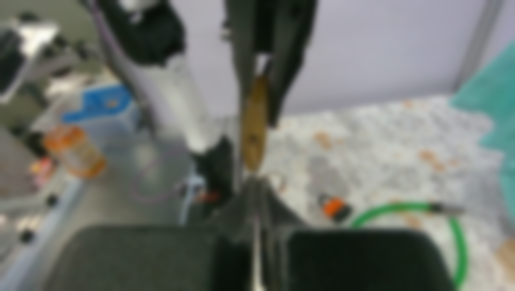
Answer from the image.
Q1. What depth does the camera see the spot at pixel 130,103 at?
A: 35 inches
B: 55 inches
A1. A

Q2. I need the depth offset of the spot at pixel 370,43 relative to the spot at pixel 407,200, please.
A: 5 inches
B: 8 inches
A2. B

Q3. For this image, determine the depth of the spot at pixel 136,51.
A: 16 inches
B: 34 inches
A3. A

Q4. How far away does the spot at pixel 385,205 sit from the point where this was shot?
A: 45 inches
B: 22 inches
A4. B

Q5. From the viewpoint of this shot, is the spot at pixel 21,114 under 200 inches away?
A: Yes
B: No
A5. A

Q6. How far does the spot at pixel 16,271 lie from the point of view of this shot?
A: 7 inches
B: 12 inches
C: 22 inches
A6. C

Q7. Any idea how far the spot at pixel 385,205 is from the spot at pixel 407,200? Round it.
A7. 2 inches.

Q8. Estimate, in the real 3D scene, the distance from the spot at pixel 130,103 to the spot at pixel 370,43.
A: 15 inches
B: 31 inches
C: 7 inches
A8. B

